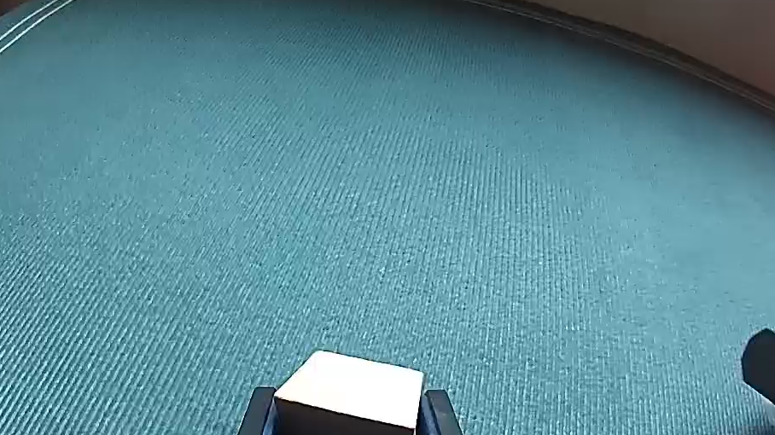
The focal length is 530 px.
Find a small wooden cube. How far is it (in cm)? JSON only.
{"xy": [347, 406], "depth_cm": 10.8}
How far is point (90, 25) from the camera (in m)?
0.275
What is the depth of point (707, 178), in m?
0.233
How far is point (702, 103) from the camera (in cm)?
29.8
